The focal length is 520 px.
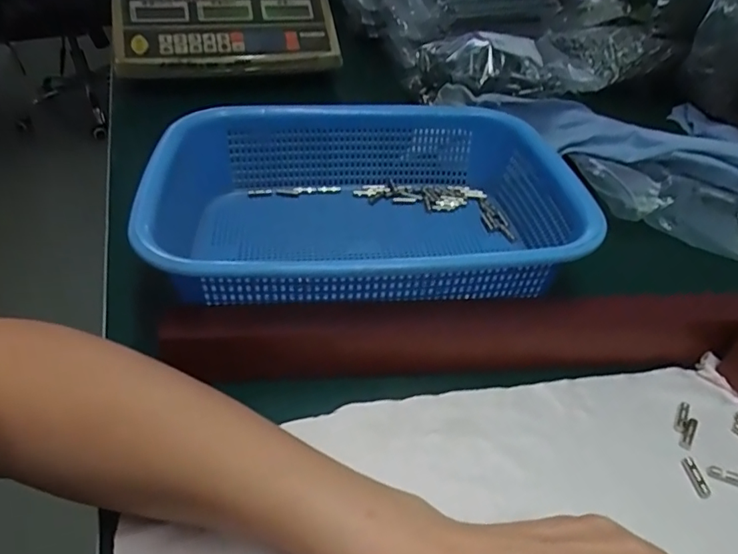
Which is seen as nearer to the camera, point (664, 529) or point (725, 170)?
point (664, 529)

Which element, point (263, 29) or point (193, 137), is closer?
point (193, 137)

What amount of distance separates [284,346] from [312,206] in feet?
0.640

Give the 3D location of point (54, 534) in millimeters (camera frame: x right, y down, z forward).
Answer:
(-311, 255, 511)

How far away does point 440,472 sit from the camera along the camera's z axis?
0.885 feet

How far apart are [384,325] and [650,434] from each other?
6.34 inches

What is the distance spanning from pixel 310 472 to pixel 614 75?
2.084 feet

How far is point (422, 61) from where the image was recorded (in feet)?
1.929

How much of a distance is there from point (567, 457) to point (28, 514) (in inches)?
19.86

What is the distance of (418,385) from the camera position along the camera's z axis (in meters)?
0.306

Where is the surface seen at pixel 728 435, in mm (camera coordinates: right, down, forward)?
(201, 88, 289)

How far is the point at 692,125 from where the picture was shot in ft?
1.925

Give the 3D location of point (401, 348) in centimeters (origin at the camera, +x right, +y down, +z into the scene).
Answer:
(1.9, 4.2, 30.7)

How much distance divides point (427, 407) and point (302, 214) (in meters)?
0.221

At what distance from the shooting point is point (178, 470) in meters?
0.199

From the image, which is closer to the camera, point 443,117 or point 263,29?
point 443,117

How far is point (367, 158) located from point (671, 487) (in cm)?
32.3

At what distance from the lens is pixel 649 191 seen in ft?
1.382

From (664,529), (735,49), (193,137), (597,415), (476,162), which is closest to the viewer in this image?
(664,529)

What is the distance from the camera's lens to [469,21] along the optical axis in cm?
62.6

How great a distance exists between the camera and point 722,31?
59.6 centimetres

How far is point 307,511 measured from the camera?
0.190m

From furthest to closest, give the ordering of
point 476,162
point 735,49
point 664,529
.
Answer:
point 735,49 → point 476,162 → point 664,529
